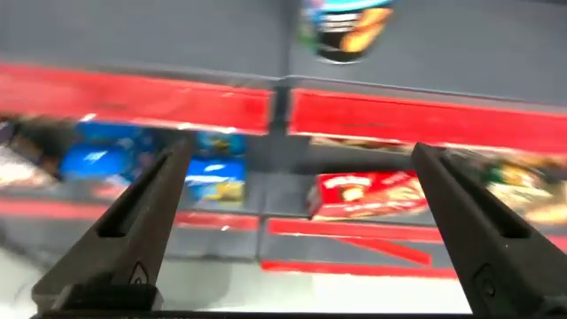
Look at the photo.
Q: Next: the surface at (459,181) or the red box at (368,196), which is closer to the camera?
A: the surface at (459,181)
Q: Next: the surface at (252,118) or the surface at (129,244), which is closer to the camera?
A: the surface at (129,244)
Q: Roughly how far is the surface at (129,244) from the red box at (368,196) in the actual scene? [meters]
A: about 0.444 m
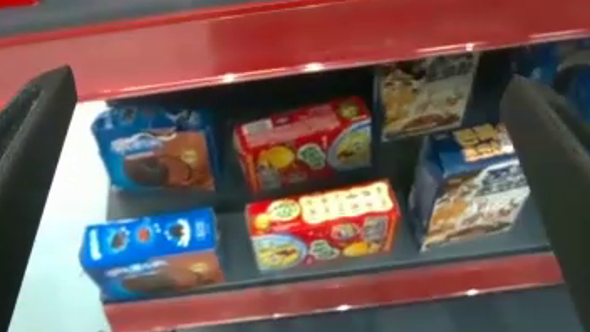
Q: Next: the surface at (366,264) or the surface at (123,29), which is closer to the camera?
A: the surface at (123,29)
Q: Next: the surface at (178,240) or the surface at (391,163), which is closer to the camera?
A: the surface at (178,240)
Q: Roughly how far is the surface at (342,15) from the surface at (307,292) in the actual scene? [meters]
A: about 0.393 m
